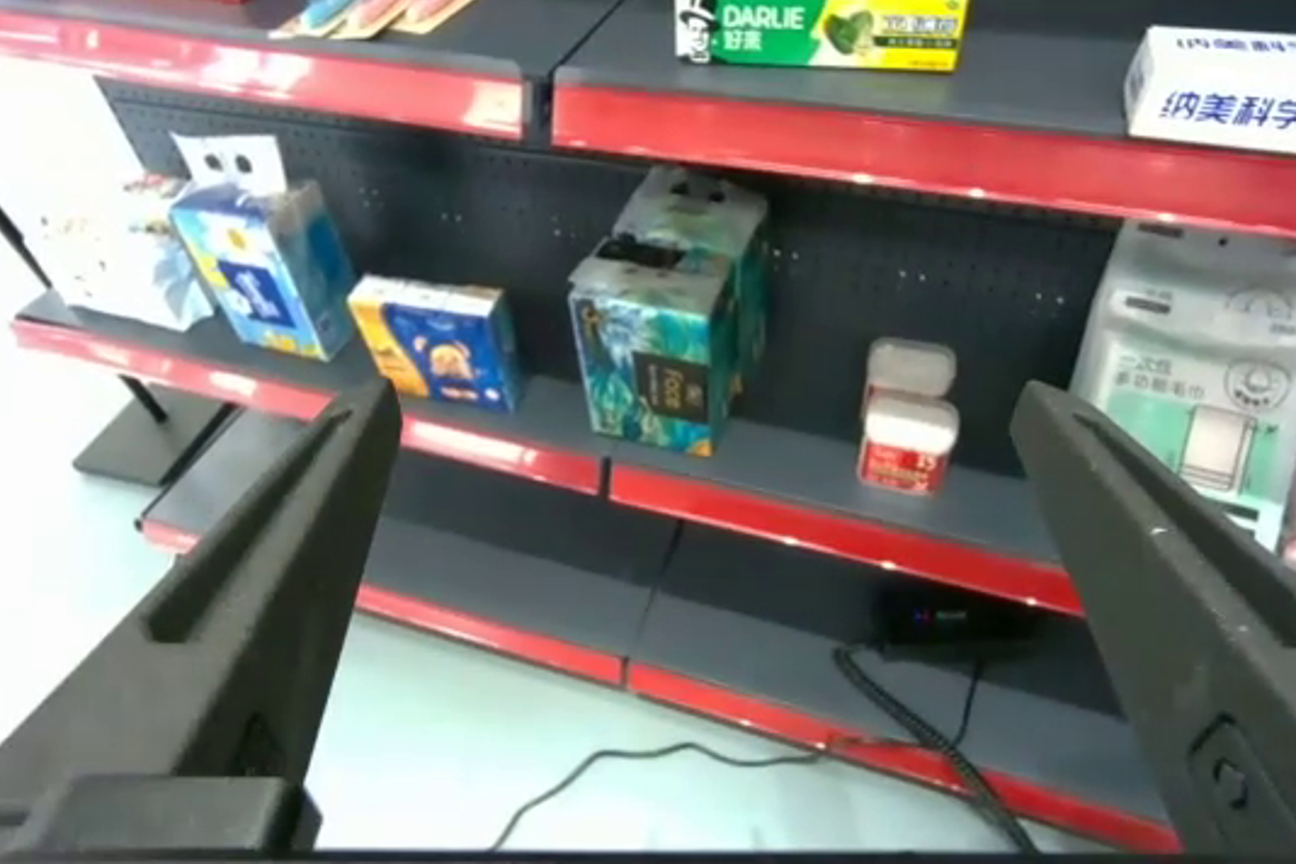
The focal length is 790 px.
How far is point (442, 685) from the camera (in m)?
1.203
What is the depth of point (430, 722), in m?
1.173
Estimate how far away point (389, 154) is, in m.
0.960
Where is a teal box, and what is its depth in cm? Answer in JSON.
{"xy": [663, 307], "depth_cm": 68.7}
